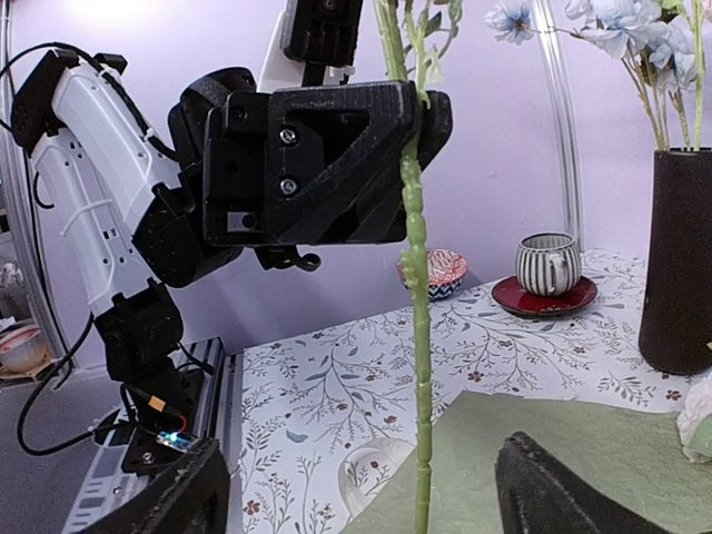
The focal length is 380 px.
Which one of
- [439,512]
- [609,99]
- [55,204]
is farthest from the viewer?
[609,99]

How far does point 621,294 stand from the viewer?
1.535 feet

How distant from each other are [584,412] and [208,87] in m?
0.39

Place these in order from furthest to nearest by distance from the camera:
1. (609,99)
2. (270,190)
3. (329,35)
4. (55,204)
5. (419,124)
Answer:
(609,99) > (55,204) > (329,35) > (270,190) > (419,124)

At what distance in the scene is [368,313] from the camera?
650mm

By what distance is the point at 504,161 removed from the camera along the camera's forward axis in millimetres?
664

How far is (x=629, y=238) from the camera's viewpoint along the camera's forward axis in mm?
595

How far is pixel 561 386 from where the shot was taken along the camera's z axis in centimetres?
31.8

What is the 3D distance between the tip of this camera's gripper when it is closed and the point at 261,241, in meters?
0.11

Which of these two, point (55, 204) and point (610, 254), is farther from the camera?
point (610, 254)

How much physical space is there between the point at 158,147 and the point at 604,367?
18.32 inches

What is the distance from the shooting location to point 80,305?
0.51 metres

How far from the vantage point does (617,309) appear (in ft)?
1.40

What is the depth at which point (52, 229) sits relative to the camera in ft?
1.56

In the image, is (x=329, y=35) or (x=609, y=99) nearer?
(x=329, y=35)

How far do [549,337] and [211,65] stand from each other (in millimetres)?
609

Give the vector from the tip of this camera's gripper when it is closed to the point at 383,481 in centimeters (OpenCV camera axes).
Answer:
(1.8, 11.3, 16.4)

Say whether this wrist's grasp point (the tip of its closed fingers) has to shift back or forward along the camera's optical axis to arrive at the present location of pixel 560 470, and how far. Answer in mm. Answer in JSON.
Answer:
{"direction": "back", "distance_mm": 26}

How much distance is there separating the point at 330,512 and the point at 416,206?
23.6 centimetres

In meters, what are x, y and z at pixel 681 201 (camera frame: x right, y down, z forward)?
(0.281, -0.054, 0.242)

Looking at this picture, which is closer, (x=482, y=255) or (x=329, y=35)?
(x=329, y=35)

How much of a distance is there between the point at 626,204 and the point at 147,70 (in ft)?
2.83

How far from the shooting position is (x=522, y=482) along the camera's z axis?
0.08 meters

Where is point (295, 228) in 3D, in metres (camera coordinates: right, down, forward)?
(-0.024, -0.014, 0.143)

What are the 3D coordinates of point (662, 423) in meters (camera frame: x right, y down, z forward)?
(0.253, 0.131, 0.224)

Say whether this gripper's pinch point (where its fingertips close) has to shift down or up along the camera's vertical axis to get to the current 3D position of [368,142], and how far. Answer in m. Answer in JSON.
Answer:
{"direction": "up", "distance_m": 0.089}

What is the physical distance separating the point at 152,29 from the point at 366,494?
0.67 meters
